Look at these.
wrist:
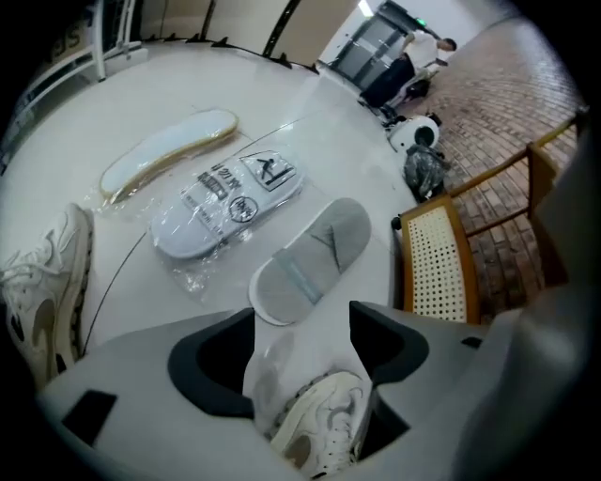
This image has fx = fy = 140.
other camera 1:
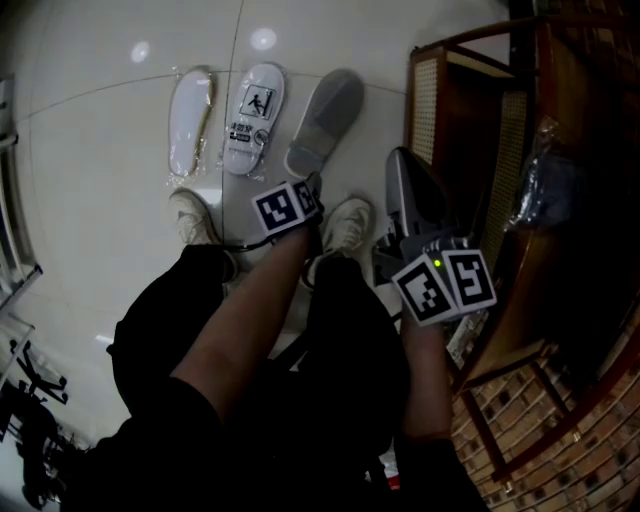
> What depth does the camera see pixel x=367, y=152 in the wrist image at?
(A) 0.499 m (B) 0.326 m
A
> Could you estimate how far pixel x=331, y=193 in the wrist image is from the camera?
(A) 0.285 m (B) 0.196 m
A
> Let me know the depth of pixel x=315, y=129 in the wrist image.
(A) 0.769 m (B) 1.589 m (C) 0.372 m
C
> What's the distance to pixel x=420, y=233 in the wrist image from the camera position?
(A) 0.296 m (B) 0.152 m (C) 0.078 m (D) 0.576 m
A
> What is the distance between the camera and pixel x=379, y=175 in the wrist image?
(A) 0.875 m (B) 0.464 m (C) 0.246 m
B
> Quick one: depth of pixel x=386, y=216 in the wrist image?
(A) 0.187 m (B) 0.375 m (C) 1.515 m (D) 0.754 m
B
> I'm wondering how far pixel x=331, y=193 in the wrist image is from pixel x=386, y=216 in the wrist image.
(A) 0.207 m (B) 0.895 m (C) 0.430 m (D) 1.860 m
A
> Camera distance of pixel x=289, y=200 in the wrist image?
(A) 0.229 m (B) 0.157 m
A
